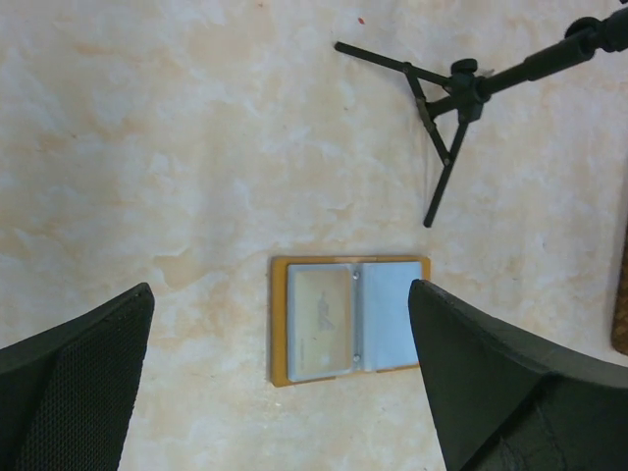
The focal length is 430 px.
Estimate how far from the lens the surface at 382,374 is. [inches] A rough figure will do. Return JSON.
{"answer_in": 15}

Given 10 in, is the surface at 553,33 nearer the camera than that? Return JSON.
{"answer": false}

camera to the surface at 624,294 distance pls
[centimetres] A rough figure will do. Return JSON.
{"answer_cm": 54}

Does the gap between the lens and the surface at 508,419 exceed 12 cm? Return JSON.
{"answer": false}

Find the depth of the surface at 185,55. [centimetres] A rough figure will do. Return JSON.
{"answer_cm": 32}

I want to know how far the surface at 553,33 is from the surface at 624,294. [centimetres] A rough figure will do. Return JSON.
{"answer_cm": 33}

